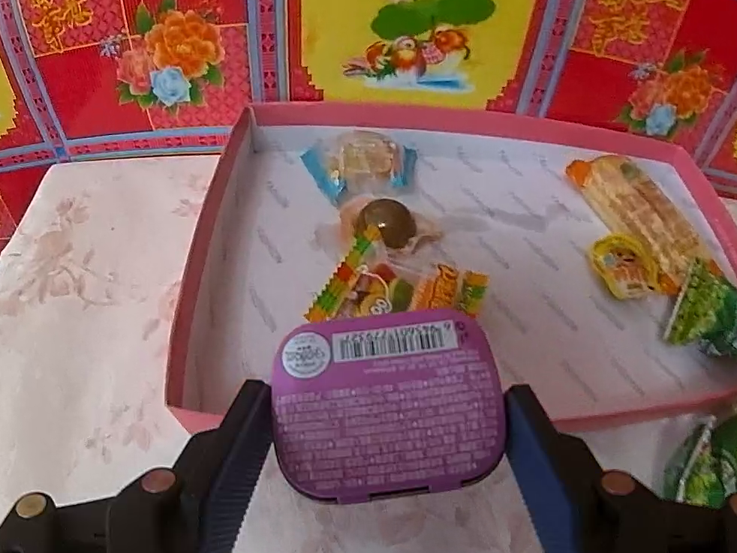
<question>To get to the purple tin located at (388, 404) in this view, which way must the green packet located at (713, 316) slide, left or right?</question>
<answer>left</answer>
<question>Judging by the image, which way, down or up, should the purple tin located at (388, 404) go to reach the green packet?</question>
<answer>up</answer>
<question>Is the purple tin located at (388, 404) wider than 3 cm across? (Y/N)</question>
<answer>Y</answer>
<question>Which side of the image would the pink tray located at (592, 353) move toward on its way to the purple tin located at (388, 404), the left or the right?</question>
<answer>left</answer>
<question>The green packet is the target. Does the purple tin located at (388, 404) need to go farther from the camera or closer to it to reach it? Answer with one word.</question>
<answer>farther</answer>
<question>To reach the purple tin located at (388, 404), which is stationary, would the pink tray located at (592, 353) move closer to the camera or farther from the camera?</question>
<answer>closer</answer>
